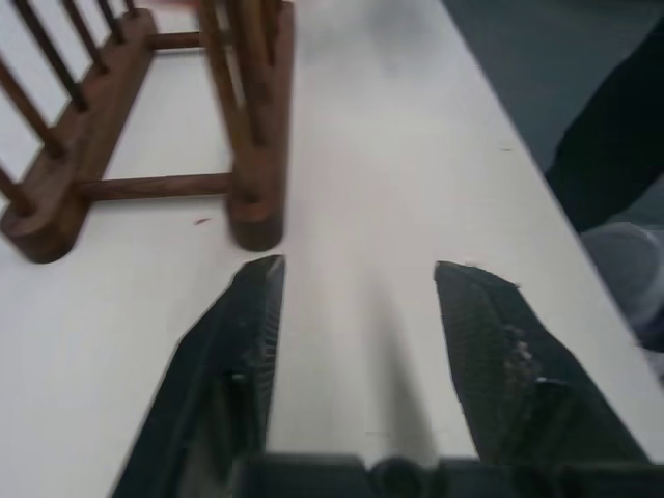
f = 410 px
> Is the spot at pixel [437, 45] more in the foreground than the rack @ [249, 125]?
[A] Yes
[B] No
B
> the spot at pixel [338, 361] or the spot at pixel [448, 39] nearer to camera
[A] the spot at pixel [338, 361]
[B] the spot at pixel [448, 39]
A
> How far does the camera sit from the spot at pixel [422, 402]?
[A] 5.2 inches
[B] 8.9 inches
A
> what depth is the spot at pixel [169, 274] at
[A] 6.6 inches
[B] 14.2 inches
A
